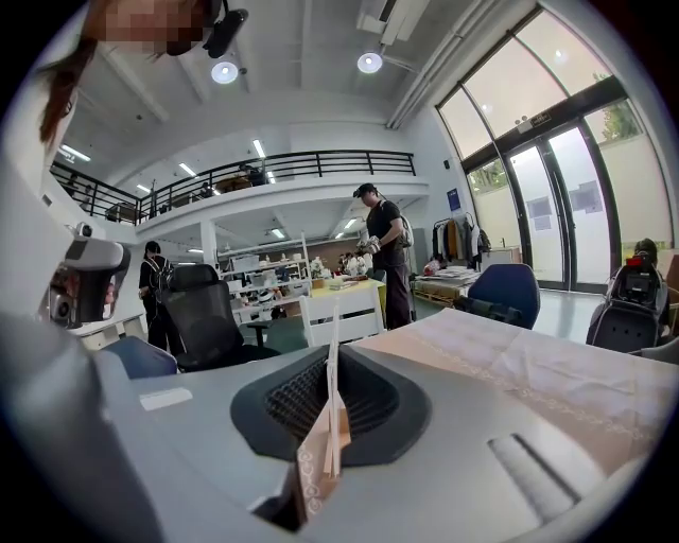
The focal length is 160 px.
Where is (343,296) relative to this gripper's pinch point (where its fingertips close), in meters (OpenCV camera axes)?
(0.029, 0.072, 0.613)

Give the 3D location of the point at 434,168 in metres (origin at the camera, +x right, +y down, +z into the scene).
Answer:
(2.356, -2.474, 3.205)

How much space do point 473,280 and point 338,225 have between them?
4532 mm

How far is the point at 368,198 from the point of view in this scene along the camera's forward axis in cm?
174.5

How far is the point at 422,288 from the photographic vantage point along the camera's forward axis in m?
2.959

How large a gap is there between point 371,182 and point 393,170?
102.5 cm

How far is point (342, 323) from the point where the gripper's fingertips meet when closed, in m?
0.649

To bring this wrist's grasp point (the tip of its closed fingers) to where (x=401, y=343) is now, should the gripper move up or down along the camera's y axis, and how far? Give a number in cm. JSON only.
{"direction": "down", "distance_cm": 14.9}

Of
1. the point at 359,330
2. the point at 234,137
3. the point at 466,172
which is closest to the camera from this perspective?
the point at 359,330

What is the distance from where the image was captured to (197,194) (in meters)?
3.030

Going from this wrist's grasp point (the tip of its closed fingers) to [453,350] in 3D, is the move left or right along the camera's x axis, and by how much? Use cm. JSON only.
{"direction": "right", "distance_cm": 27.8}

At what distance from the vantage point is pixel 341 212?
4.698 metres

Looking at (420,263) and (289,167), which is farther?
(420,263)

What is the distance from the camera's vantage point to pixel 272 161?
3.309 metres

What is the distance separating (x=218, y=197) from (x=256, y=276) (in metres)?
1.892

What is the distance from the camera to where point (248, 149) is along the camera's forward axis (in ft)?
14.376

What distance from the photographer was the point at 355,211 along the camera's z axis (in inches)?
192.11

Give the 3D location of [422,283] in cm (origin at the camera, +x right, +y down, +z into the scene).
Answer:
(166.5, 29.2, 294.0)

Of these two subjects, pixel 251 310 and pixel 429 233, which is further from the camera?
pixel 429 233

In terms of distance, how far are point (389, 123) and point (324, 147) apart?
85.56 inches

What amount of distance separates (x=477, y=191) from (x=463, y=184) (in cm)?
36.1

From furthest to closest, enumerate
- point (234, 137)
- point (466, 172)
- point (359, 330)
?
point (234, 137) → point (466, 172) → point (359, 330)

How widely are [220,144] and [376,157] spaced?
4.766 metres

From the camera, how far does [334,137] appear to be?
355.8 cm

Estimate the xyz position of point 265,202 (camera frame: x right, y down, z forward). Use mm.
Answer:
(-1499, -1385, 3015)

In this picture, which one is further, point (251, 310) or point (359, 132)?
point (359, 132)

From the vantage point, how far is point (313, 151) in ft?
10.851
